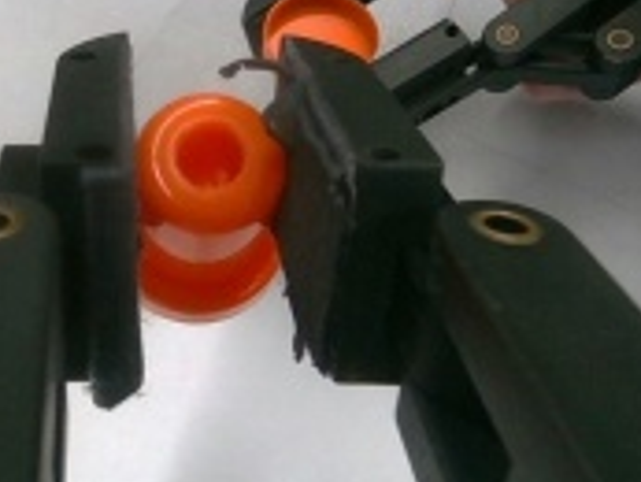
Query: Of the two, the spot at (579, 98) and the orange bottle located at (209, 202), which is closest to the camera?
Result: orange bottle located at (209, 202)
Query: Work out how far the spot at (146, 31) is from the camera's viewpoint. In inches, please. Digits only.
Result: 10.6
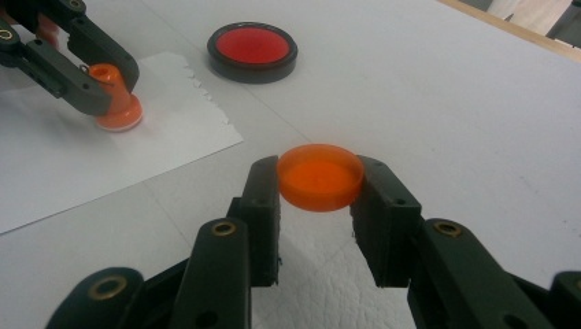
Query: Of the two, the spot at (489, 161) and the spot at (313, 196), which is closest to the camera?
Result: spot at (313, 196)
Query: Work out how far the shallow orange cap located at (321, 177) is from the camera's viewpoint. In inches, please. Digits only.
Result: 3.2
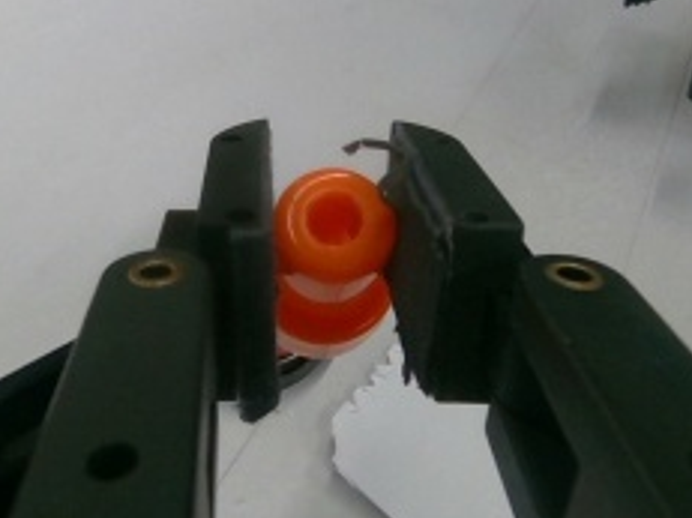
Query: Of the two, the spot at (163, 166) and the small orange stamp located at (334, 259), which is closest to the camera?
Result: small orange stamp located at (334, 259)
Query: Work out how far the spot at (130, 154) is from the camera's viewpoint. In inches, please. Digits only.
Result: 10.3
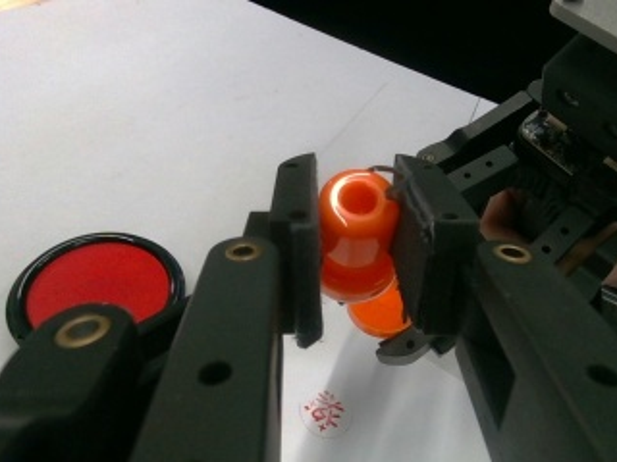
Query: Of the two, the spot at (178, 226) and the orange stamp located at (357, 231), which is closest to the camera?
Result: orange stamp located at (357, 231)
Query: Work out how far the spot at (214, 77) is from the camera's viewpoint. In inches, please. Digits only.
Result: 14.0
